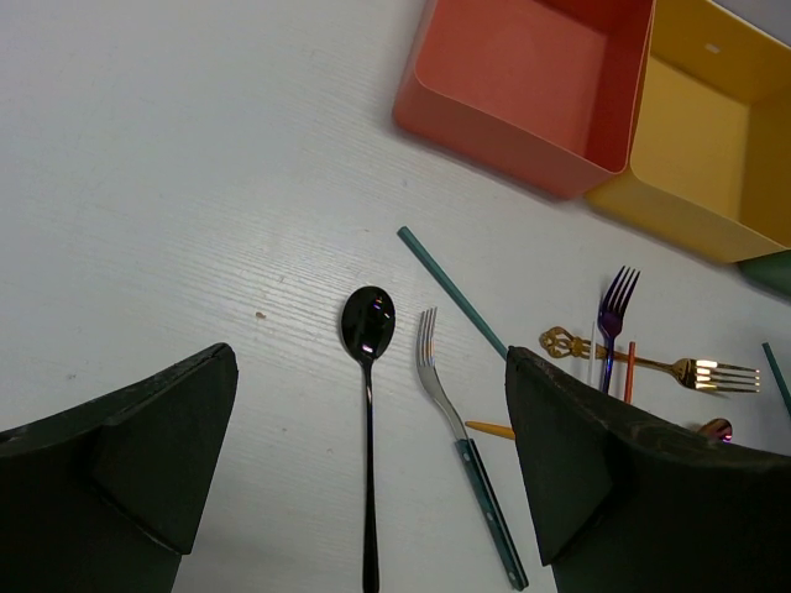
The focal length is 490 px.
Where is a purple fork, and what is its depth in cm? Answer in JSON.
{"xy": [616, 299], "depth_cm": 42.0}
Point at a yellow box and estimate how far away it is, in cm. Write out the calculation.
Position in the image: (705, 184)
Opposite edges: (680, 245), (757, 30)
Apparent size = √((757 − 680)² + (245 − 30)²) = 228 px
Real size ≈ 21.2 cm
Depth = focal length × real size ÷ apparent size = 490 × 21.2 ÷ 228 = 45.6 cm
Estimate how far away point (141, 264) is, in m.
0.32
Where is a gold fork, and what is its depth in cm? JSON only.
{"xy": [701, 376], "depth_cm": 42.9}
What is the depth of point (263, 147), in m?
0.36
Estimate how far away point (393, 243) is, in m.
0.37
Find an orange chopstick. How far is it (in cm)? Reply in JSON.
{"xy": [633, 346], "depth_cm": 41.4}
